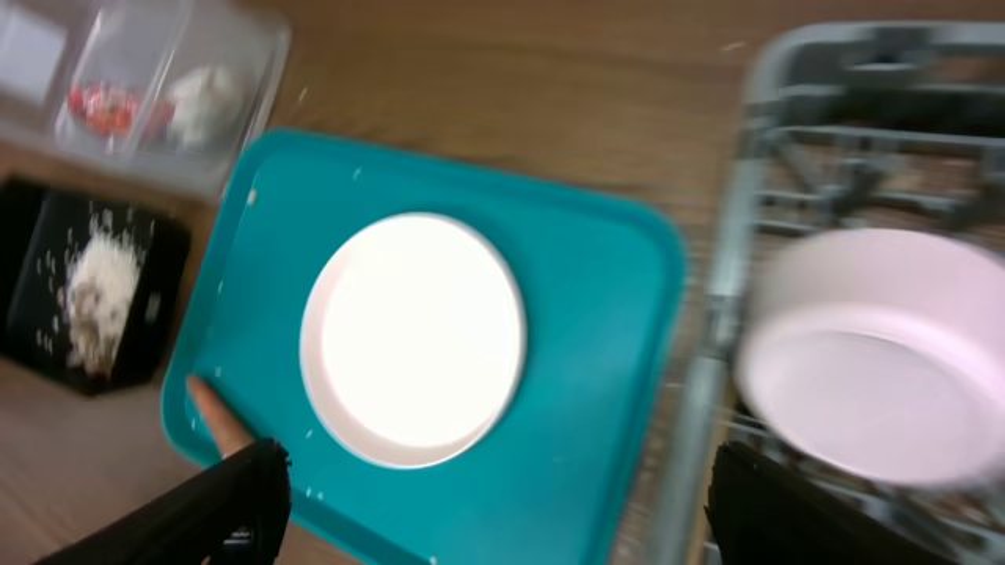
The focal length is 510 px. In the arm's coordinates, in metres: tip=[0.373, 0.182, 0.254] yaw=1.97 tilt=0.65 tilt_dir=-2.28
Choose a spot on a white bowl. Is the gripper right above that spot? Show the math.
White bowl: at (413, 331)
Where the gripper would land: (625, 388)
Error right in the image ≈ -0.158 m
Error up in the image ≈ 0.039 m
Image right, in the arm's axes = (cos(yaw), sin(yaw)) = (cos(1.97), sin(1.97)) = (-0.389, 0.921)
Image up, in the arm's axes = (-sin(yaw), cos(yaw)) = (-0.921, -0.389)
Move = error right × image right + error up × image up = -0.158 × (-0.389, 0.921) + 0.039 × (-0.921, -0.389) = (0.026, -0.161) m
Goal = tip + move = (0.373, 0.182) + (0.026, -0.161) = (0.399, 0.021) m
Distance to move = √(0.026² + (-0.161)²) = 0.163 m
Lined up (within 0.02 m)? 0.163 ≥ 0.02, so no
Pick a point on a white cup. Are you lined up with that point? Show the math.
White cup: at (870, 363)
Where the gripper would land: (625, 388)
Error right in the image ≈ 0.105 m
Error up in the image ≈ 0.018 m
Image right, in the arm's axes = (cos(yaw), sin(yaw)) = (cos(1.97), sin(1.97)) = (-0.389, 0.921)
Image up, in the arm's axes = (-sin(yaw), cos(yaw)) = (-0.921, -0.389)
Move = error right × image right + error up × image up = 0.105 × (-0.389, 0.921) + 0.018 × (-0.921, -0.389) = (-0.057, 0.090) m
Goal = tip + move = (0.373, 0.182) + (-0.057, 0.090) = (0.316, 0.272) m
Distance to move = √((-0.057)² + 0.090²) = 0.107 m
Lined up (within 0.02 m)? 0.107 ≥ 0.02, so no
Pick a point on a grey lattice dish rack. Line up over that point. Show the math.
Grey lattice dish rack: at (870, 148)
Where the gripper would land: (625, 388)
Error right in the image ≈ 0.147 m
Error up in the image ≈ 0.143 m
Image right, in the arm's axes = (cos(yaw), sin(yaw)) = (cos(1.97), sin(1.97)) = (-0.389, 0.921)
Image up, in the arm's axes = (-sin(yaw), cos(yaw)) = (-0.921, -0.389)
Move = error right × image right + error up × image up = 0.147 × (-0.389, 0.921) + 0.143 × (-0.921, -0.389) = (-0.189, 0.080) m
Goal = tip + move = (0.373, 0.182) + (-0.189, 0.080) = (0.184, 0.262) m
Distance to move = √((-0.189)² + 0.080²) = 0.205 m
Lined up before the move (within 0.02 m)? 0.205 ≥ 0.02, so no
